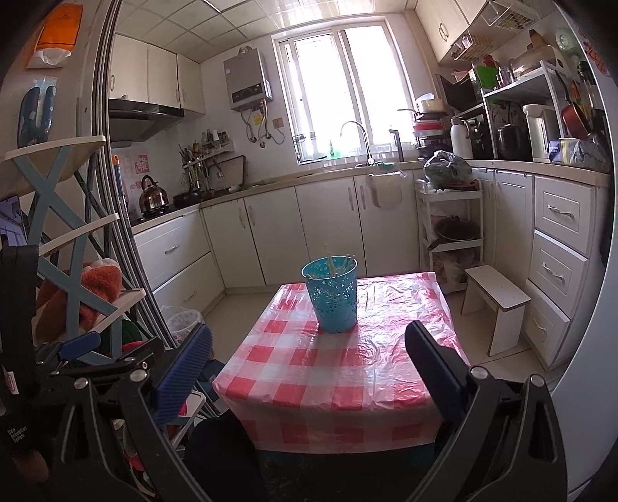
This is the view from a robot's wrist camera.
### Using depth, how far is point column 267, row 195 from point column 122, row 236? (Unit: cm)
about 108.1 centimeters

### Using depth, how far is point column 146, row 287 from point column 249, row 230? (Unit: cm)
about 107.7 centimeters

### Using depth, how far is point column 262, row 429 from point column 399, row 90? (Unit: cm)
about 234.6 centimeters

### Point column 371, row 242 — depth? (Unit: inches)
about 59.0 inches

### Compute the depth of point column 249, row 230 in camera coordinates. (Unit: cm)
about 163.2 centimeters

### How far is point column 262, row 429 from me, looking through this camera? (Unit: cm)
about 39.8 centimeters

